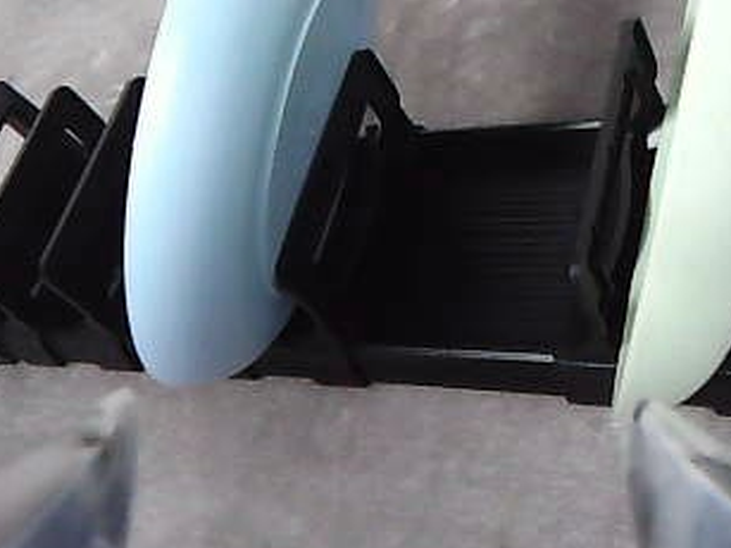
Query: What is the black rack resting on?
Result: A greyish surface
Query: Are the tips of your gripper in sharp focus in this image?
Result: No, the gripper tips at the bottom corners look blurry.
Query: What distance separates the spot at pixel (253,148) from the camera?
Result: approximately 313mm
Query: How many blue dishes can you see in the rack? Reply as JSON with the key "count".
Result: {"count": 1}
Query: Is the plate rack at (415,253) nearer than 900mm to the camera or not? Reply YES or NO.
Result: YES
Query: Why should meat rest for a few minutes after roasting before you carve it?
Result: Resting lets the juices settle back into the meat, so less runs out when it is cut.
